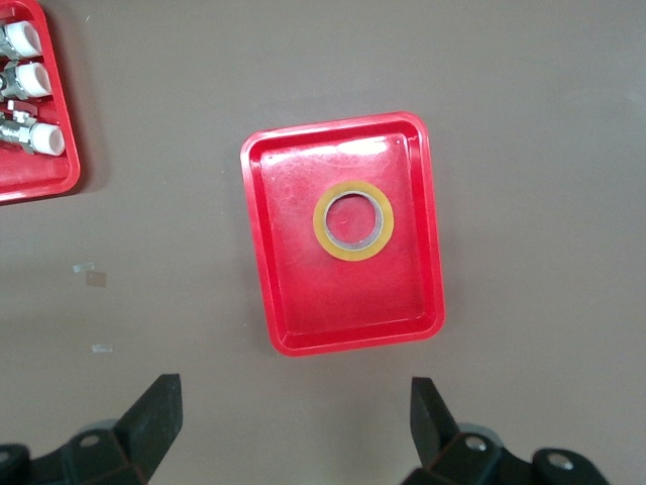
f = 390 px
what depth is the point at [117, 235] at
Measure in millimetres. I'd estimate 587 mm.
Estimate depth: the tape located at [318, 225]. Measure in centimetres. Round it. Roughly 55 cm.
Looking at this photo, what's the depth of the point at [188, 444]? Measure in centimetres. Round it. 64 cm or so.
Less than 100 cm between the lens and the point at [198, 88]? Yes
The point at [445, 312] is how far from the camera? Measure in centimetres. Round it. 61 cm, roughly.
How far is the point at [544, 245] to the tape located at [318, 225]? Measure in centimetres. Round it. About 35 cm apart.
